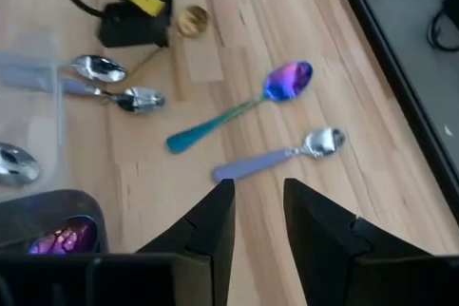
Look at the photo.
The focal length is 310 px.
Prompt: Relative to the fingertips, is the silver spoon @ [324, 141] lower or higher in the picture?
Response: Higher.

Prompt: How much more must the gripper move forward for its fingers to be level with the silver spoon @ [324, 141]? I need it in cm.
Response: 23.7 centimeters.

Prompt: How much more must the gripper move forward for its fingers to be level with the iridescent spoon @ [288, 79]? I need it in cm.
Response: 27.4 centimeters.

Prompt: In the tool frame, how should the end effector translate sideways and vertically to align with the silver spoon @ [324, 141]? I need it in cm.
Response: Right 9.3 centimeters, then down 7.4 centimeters.

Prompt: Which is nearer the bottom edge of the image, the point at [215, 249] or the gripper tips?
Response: The point at [215, 249].

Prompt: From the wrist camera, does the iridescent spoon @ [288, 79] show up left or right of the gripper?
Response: Right.

